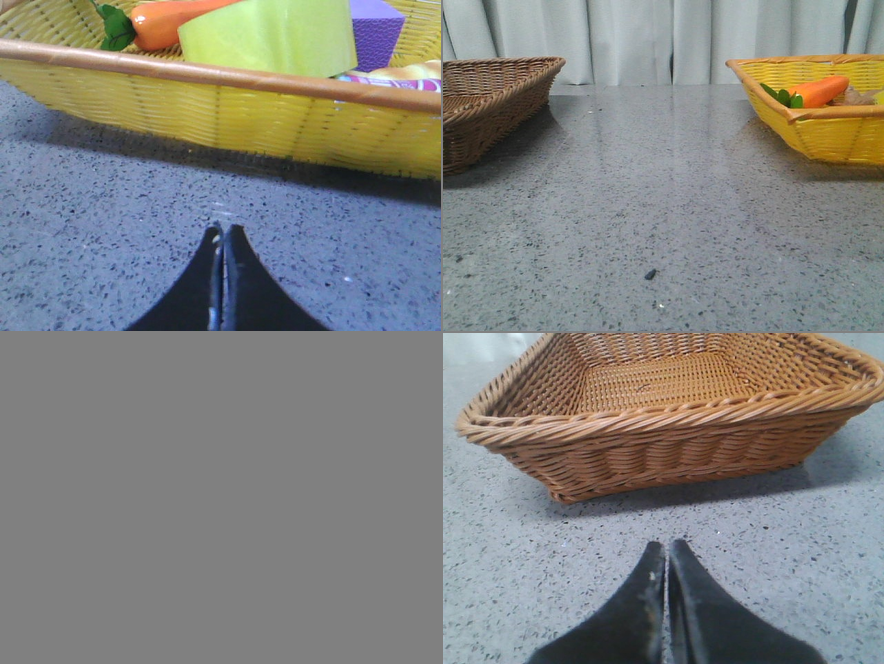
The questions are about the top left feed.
(1) What is the up/down distance the TCP must travel in the tool frame to align with the carrot seen at <172, 20>? (Unit: millimeters)
Solution: Up 80 mm.
(2) What is the up/down distance the TCP must travel in the tool frame to align with the tape seen at <276, 34>? (Unit: millimeters)
Solution: Up 69 mm.
(3) What is the up/down distance the TCP must travel in the tool frame to align with the yellow basket seen at <207, 111>? (Unit: millimeters)
Solution: Up 30 mm.
(4) What is the up/down distance the TCP must travel in the tool frame to align with the purple block seen at <375, 32>? (Unit: millimeters)
Solution: Up 70 mm.
(5) Estimate the left/right move needed to align the gripper with the yellow basket seen at <207, 111>. (Unit: millimeters)
Solution: Left 8 mm.
(6) how far is the yellow basket seen at <207, 111> in front of gripper along the direction its pointing
(Unit: millimeters)
Solution: 84 mm.
(7) Would the purple block seen at <375, 32> remain out ahead of the end effector after it moves 310 mm forward? Return a boolean.
Solution: False
(8) How far forward must the end effector still travel before its fingertips draw level with the carrot seen at <172, 20>? (Unit: millimeters)
Solution: 243 mm.
